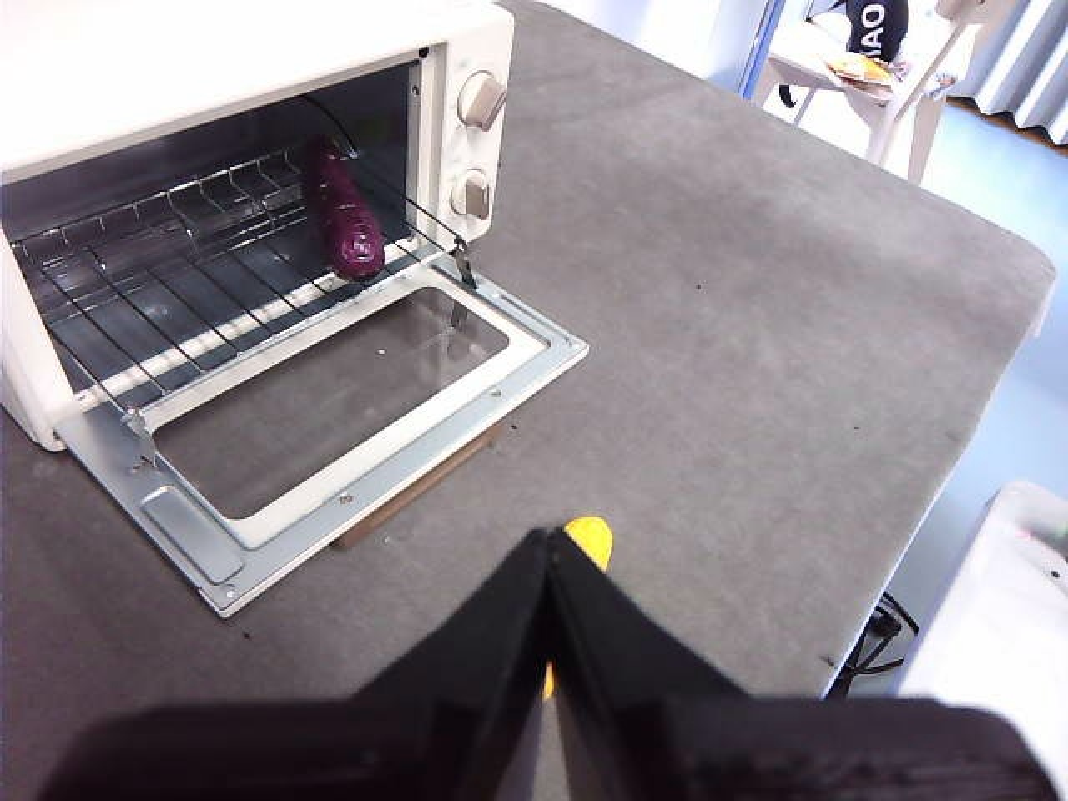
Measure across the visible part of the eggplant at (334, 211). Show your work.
Physical size ~ 4.0 cm
Opposite edges: (312, 221), (364, 200)
Size in pixels = sqrt((364 - 312)**2 + (221 - 200)**2) = 56 px
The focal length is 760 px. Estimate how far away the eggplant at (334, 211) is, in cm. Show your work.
Depth = focal length * physical size / size in pixels = 760 * 4.0 / 56 = 54.3 cm
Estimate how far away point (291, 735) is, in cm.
5.4
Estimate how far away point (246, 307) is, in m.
0.533
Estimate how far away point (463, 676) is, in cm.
8.3
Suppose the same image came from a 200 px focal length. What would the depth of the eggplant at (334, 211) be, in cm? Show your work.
Depth = focal length * physical size / size in pixels = 200 * 4.0 / 56 = 14.3 cm
